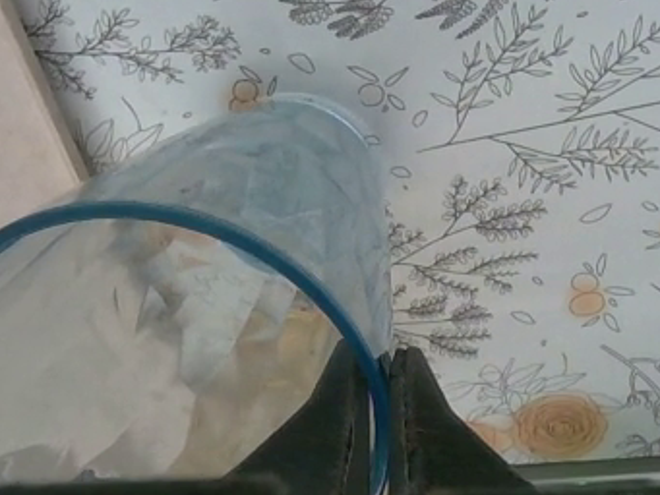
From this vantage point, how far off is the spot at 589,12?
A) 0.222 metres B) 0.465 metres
A)
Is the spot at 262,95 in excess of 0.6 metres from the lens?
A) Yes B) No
B)
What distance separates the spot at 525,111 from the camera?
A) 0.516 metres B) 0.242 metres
B)
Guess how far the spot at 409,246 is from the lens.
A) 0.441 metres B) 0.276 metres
B)
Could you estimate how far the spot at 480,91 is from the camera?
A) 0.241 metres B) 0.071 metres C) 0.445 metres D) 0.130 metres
A)
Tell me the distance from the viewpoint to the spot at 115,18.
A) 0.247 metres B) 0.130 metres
A)
